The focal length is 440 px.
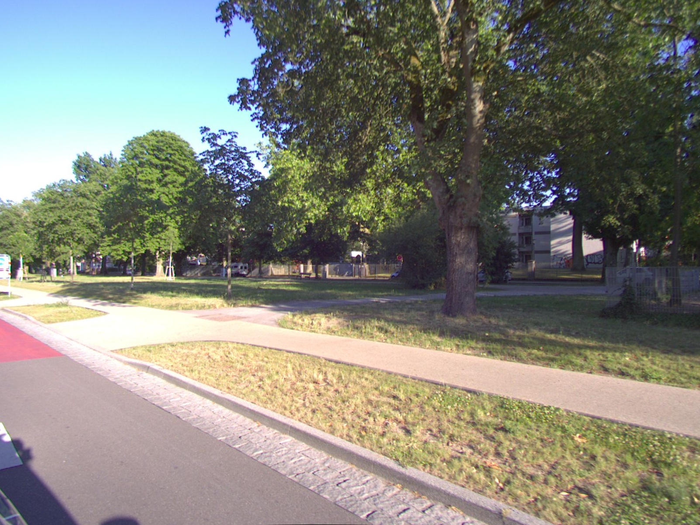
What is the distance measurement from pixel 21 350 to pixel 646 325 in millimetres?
11471

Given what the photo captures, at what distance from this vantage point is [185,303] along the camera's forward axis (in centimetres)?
1583

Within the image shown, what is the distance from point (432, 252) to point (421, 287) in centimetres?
190

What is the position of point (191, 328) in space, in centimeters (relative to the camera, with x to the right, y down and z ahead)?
(-369, 149, 996)

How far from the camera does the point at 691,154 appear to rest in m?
12.1

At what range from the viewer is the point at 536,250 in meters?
67.9

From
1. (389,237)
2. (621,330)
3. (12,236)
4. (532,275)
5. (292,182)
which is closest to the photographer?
(621,330)

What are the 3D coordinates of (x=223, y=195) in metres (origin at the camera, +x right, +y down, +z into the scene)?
(-4.48, -2.32, 15.19)

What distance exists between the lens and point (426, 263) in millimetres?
22411

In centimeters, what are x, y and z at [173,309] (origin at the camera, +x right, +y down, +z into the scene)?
(-596, 156, 1442)

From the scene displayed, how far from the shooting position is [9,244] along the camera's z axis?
42.3 meters

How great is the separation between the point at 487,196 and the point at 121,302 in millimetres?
15419

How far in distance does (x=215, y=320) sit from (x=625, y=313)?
958 cm

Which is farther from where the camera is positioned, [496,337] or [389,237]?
[389,237]

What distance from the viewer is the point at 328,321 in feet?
32.7

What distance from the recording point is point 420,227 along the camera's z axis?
70.5 feet

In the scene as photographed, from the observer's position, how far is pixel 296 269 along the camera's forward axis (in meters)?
71.4

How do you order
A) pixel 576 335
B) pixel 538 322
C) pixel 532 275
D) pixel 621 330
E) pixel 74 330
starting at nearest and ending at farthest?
pixel 576 335, pixel 621 330, pixel 538 322, pixel 74 330, pixel 532 275

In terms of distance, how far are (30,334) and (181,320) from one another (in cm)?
340

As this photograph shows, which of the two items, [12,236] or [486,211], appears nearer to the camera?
[486,211]

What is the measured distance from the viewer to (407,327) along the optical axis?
853 cm

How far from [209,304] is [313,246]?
2851 centimetres
